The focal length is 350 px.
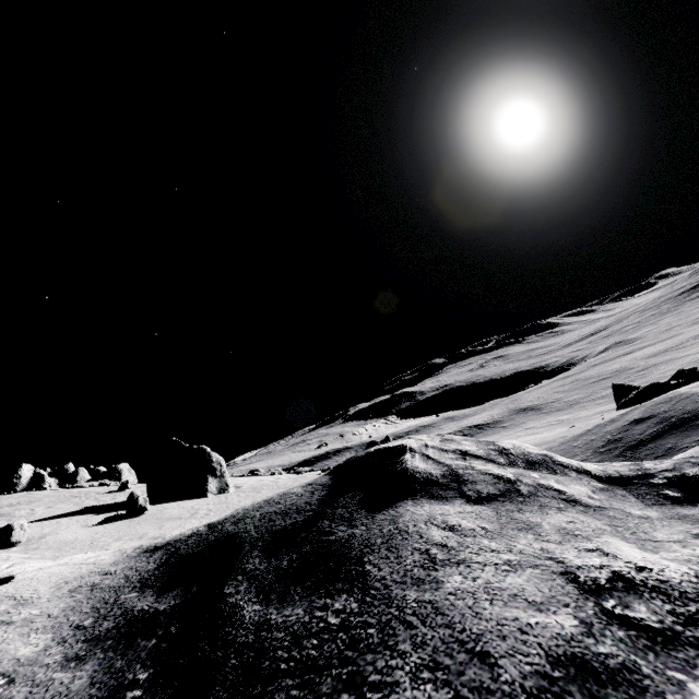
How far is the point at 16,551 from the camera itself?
8.55m

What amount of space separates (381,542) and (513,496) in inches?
67.6

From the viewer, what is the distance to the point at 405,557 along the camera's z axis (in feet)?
10.3

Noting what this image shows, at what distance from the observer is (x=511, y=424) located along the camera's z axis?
57.3 metres

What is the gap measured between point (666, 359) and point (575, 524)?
73761 millimetres

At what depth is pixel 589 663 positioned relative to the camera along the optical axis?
6.81 ft

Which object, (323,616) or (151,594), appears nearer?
(323,616)

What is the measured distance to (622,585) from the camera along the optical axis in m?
2.59

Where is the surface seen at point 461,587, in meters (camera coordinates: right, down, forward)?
(0.87, 1.85, 2.72)

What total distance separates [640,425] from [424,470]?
639cm

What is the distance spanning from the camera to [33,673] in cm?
325

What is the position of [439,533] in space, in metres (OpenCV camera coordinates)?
(0.89, 1.81, 3.44)

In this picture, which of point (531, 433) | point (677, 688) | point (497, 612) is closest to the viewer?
point (677, 688)

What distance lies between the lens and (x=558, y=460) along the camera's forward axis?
5.26 metres

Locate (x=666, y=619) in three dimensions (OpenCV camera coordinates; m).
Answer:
(2.09, 1.78, 2.30)

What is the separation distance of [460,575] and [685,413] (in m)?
7.43

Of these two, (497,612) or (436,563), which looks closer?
(497,612)

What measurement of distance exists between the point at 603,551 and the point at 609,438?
21.2 feet

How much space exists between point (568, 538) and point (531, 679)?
164 cm

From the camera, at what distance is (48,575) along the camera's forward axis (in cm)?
496

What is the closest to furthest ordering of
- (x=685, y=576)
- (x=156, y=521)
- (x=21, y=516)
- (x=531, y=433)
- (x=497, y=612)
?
1. (x=497, y=612)
2. (x=685, y=576)
3. (x=156, y=521)
4. (x=21, y=516)
5. (x=531, y=433)

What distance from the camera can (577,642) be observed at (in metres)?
2.20

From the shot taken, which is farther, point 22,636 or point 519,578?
point 22,636
